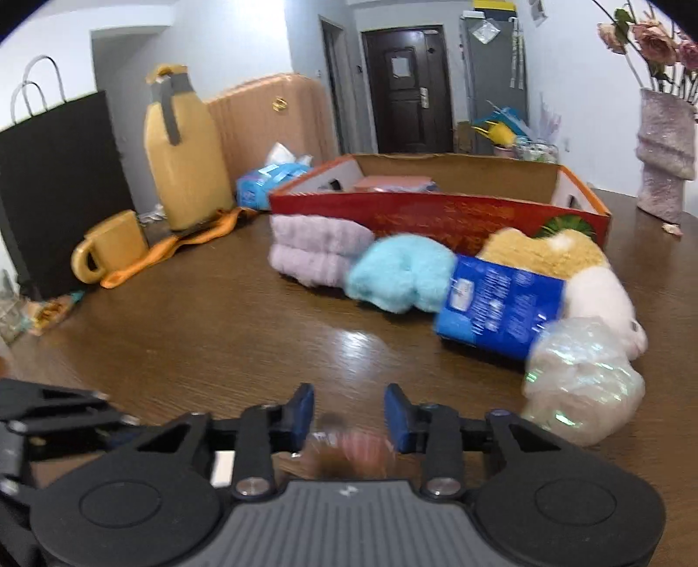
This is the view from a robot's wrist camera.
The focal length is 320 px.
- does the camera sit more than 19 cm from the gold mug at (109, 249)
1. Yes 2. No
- 1.
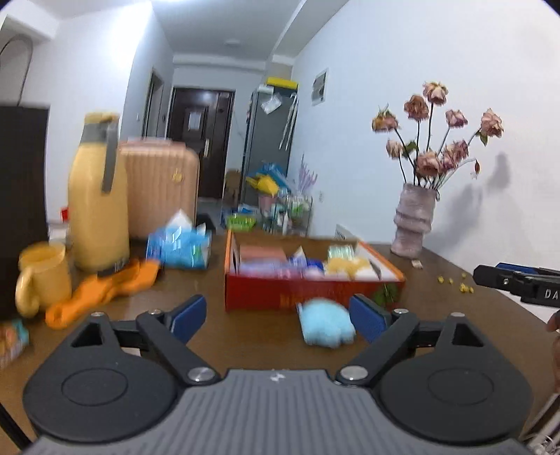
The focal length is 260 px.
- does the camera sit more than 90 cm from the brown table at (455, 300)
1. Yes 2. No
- 2.
